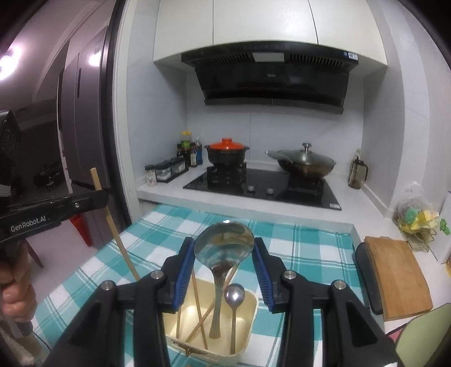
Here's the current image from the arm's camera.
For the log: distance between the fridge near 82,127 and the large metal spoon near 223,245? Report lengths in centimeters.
Best guess: 124.3 centimeters.
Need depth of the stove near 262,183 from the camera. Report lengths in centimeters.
87.3 centimeters from the camera.
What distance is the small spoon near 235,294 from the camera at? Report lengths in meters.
The camera is 0.256 meters from the small spoon near 235,294.
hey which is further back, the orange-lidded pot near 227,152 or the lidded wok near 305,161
the orange-lidded pot
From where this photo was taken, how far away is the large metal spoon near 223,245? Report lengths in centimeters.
The camera is 10.3 centimeters from the large metal spoon near 223,245.
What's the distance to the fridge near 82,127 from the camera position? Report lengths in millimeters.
Somewhere near 788 millimeters.
